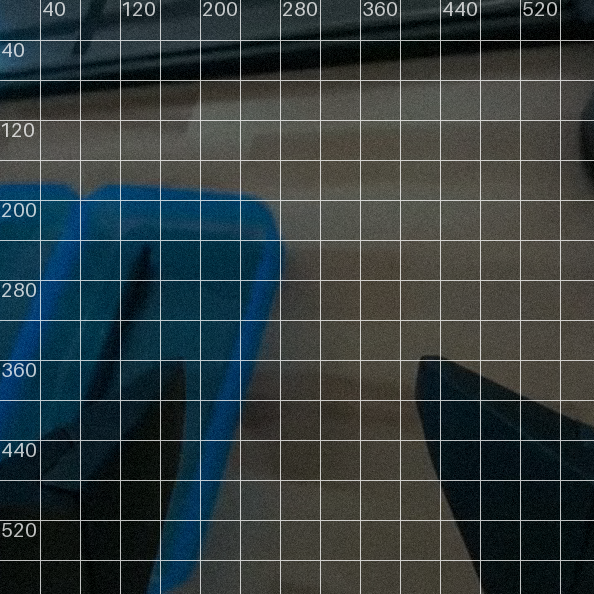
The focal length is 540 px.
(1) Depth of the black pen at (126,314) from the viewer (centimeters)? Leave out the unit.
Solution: 34.0
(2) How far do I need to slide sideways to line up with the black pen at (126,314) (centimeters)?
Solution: 9.7 to the left
